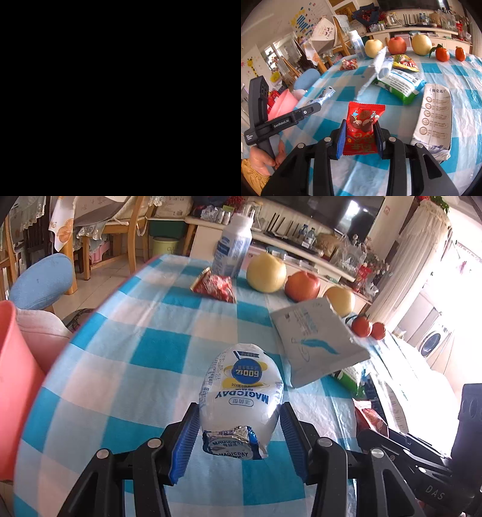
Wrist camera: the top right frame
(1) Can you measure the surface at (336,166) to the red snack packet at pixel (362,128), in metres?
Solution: 0.089
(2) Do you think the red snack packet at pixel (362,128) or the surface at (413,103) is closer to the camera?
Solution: red snack packet at pixel (362,128)
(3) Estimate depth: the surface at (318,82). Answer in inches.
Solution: 14.5
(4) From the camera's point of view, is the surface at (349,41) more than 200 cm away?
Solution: No.
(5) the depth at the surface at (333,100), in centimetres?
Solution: 24.1
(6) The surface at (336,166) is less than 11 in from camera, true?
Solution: Yes.
